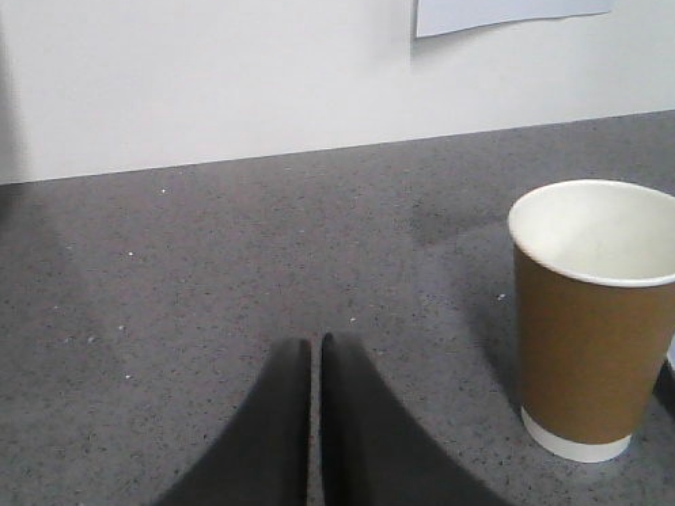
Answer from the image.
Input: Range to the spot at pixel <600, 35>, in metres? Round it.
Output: 0.67 m
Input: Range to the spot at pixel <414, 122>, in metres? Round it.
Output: 0.70 m
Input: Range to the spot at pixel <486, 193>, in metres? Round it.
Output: 0.60 m
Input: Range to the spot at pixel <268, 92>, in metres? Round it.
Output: 0.66 m
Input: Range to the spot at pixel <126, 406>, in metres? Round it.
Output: 0.41 m
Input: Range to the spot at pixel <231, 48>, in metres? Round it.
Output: 0.63 m
